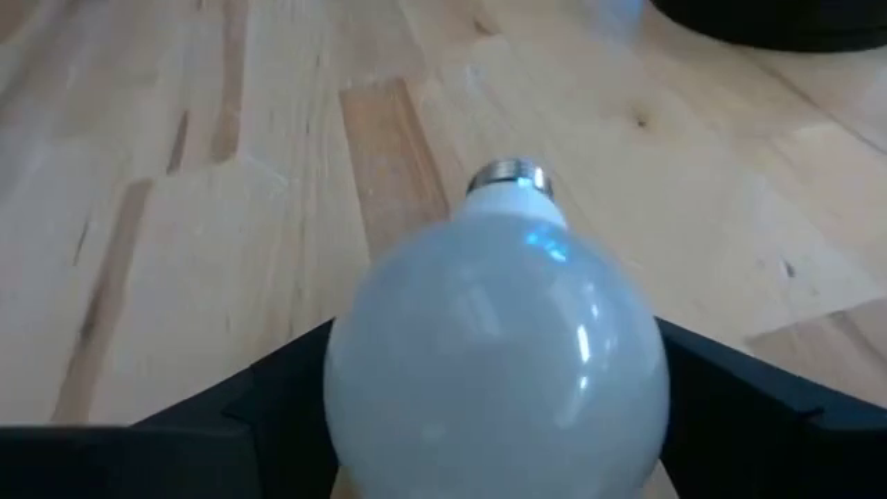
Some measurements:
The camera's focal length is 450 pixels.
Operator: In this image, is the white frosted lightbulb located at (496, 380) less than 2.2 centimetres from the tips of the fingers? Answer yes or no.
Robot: no
